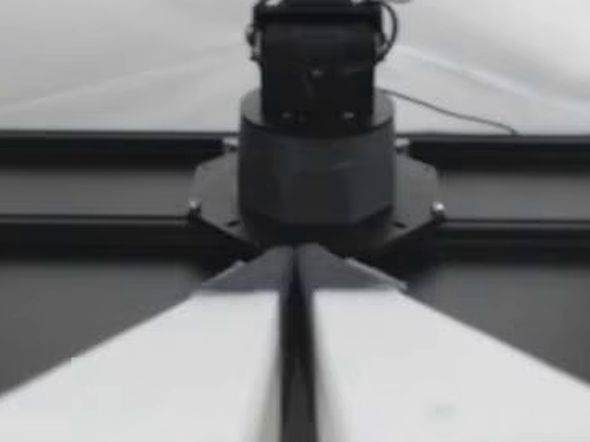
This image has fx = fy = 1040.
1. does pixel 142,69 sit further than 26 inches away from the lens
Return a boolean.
true
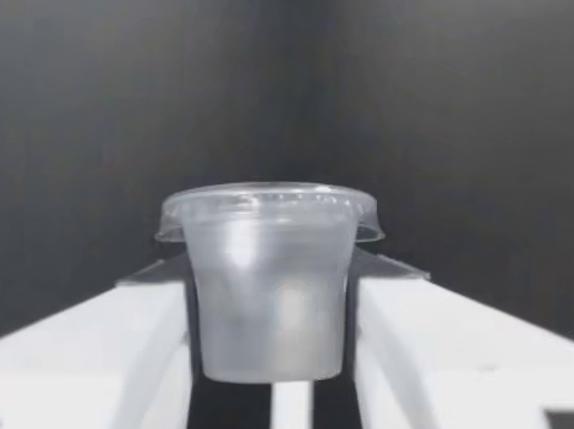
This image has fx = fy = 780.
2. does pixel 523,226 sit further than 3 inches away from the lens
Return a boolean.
true
